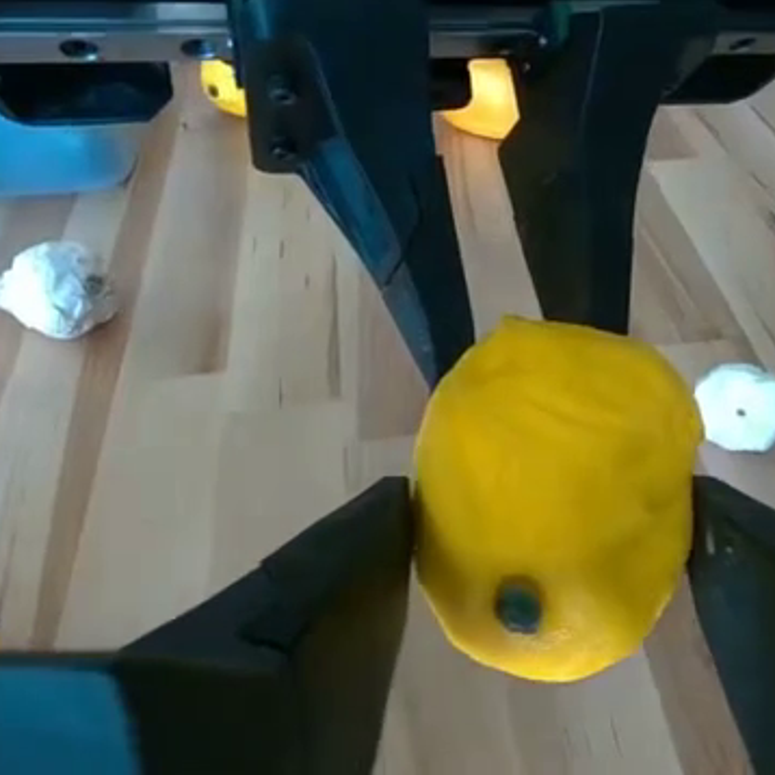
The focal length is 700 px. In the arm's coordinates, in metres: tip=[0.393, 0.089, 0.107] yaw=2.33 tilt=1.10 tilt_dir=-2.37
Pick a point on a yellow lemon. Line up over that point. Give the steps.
Yellow lemon: pixel (561, 429)
Spot straight below the gripper: (556, 513)
Error right in the picture ≈ -0.001 m
Error up in the picture ≈ -0.002 m
Picture right, in the arm's axes = (cos(yaw), sin(yaw)) = (cos(2.33), sin(2.33)) = (-0.688, 0.725)
Picture up, in the arm's axes = (-sin(yaw), cos(yaw)) = (-0.725, -0.688)
Move = error right × picture right + error up × picture up = -0.001 × (-0.688, 0.725) + (-0.002) × (-0.725, -0.688) = (0.002, 0.001) m
Target = tip + move = (0.393, 0.089) + (0.002, 0.001) = (0.395, 0.090) m
Distance to move = √(0.002² + 0.001²) = 0.002 m
Lined up before moving (within 0.02 m)? 0.002 < 0.02, so yes
